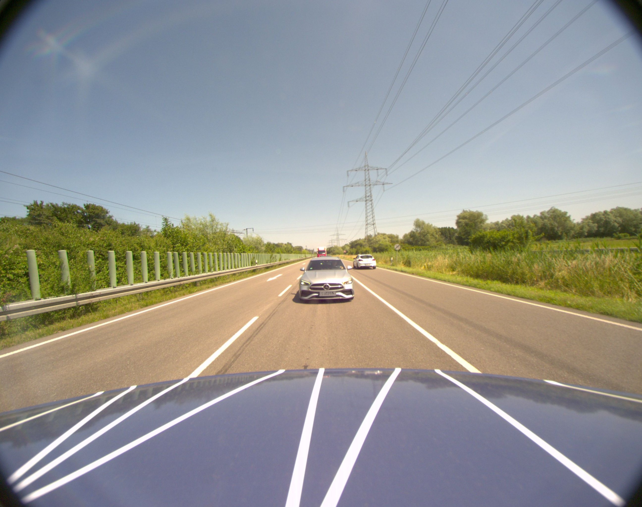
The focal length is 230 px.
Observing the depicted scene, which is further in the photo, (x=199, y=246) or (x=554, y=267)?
(x=199, y=246)

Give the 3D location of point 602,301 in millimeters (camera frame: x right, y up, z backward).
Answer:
(7973, -1295, -6414)

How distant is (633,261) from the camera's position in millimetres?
7291

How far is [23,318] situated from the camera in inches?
197

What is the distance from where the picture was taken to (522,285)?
9.09 meters

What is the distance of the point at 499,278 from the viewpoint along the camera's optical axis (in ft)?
34.0

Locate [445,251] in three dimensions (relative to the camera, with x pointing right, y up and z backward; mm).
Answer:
(10089, 369, -18441)

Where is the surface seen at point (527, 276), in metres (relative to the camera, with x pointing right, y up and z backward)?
(8.22, -0.81, -9.04)

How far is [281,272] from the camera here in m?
22.9

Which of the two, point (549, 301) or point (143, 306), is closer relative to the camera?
point (549, 301)

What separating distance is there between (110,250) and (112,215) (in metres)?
48.0

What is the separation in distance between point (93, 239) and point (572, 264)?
19.4m

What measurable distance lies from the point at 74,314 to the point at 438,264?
18.2m

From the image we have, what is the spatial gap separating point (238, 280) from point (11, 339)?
1096 cm

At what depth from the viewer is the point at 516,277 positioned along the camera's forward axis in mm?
9484

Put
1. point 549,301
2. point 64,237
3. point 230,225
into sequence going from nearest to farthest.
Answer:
point 549,301, point 64,237, point 230,225

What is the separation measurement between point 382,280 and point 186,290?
416 inches

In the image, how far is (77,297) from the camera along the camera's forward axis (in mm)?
6197

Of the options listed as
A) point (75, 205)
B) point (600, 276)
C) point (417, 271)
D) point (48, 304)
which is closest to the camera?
point (48, 304)

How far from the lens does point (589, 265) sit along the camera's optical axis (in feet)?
23.8

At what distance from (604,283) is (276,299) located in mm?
10389

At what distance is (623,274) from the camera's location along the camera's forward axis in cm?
649
